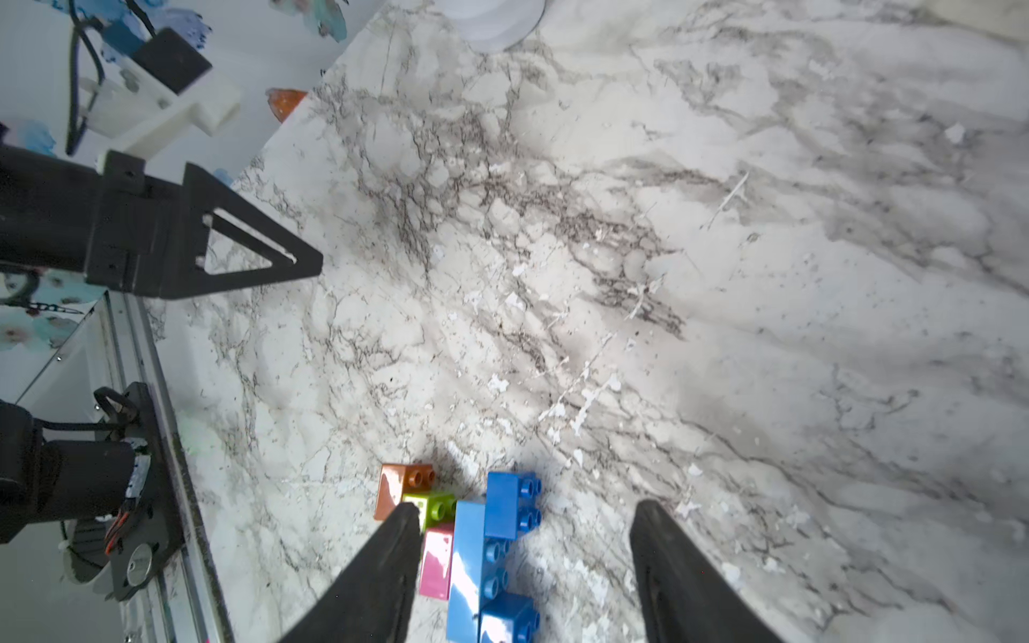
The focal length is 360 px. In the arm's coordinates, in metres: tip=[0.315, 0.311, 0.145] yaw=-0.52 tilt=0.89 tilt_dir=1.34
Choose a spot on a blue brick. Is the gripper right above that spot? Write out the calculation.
Blue brick: pixel (512, 490)
Spot straight below the gripper: (595, 497)
Error right in the image ≈ -0.041 m
Error up in the image ≈ 0.004 m
Image right, in the arm's axes = (cos(yaw), sin(yaw)) = (cos(-0.52), sin(-0.52)) = (0.868, -0.497)
Image up, in the arm's axes = (-sin(yaw), cos(yaw)) = (0.497, 0.868)
Move = error right × image right + error up × image up = -0.041 × (0.868, -0.497) + 0.004 × (0.497, 0.868) = (-0.034, 0.024) m
New position = tip + move = (0.315, 0.311) + (-0.034, 0.024) = (0.281, 0.335) m
Length of the move = √((-0.034)² + 0.024²) = 0.042 m
Lined up (within 0.02 m)? 0.042 ≥ 0.02, so no
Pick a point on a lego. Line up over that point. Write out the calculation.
Lego: pixel (509, 623)
Spot straight below the gripper: (595, 497)
Error right in the image ≈ -0.044 m
Error up in the image ≈ -0.054 m
Image right, in the arm's axes = (cos(yaw), sin(yaw)) = (cos(-0.52), sin(-0.52)) = (0.868, -0.497)
Image up, in the arm's axes = (-sin(yaw), cos(yaw)) = (0.497, 0.868)
Move = error right × image right + error up × image up = -0.044 × (0.868, -0.497) + (-0.054) × (0.497, 0.868) = (-0.065, -0.025) m
New position = tip + move = (0.315, 0.311) + (-0.065, -0.025) = (0.250, 0.286) m
Length of the move = √((-0.065)² + (-0.025)²) = 0.070 m
Already lined up (within 0.02 m)? 0.070 ≥ 0.02, so no
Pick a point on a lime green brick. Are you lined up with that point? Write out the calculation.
Lime green brick: pixel (434, 503)
Spot straight below the gripper: (595, 497)
Error right in the image ≈ -0.096 m
Error up in the image ≈ -0.004 m
Image right, in the arm's axes = (cos(yaw), sin(yaw)) = (cos(-0.52), sin(-0.52)) = (0.868, -0.497)
Image up, in the arm's axes = (-sin(yaw), cos(yaw)) = (0.497, 0.868)
Move = error right × image right + error up × image up = -0.096 × (0.868, -0.497) + (-0.004) × (0.497, 0.868) = (-0.085, 0.044) m
New position = tip + move = (0.315, 0.311) + (-0.085, 0.044) = (0.230, 0.355) m
Length of the move = √((-0.085)² + 0.044²) = 0.096 m
Lined up (within 0.02 m)? 0.096 ≥ 0.02, so no
